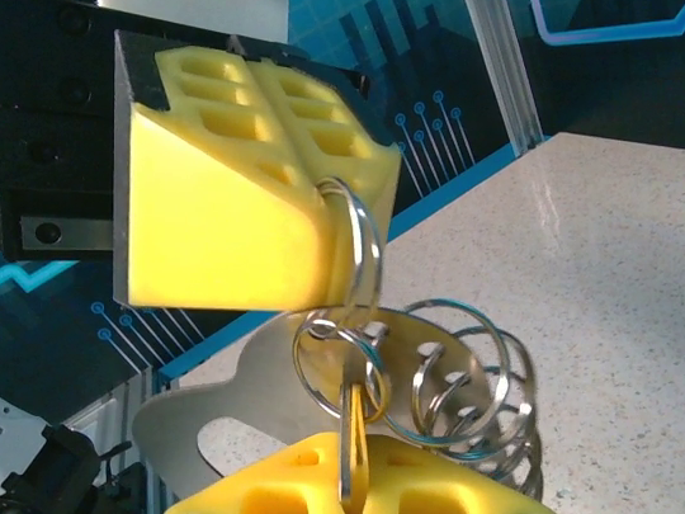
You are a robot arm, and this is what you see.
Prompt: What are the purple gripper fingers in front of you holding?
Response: The gripper fingers are yellow, not purple, and they are at some metal rings.

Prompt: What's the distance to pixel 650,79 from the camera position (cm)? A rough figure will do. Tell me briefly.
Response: I'd say 60 cm.

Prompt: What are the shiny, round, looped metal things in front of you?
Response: Metal rings

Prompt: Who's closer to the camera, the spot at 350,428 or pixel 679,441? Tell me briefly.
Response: The spot at 350,428 sits closer.

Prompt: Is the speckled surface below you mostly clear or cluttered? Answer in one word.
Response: Clear

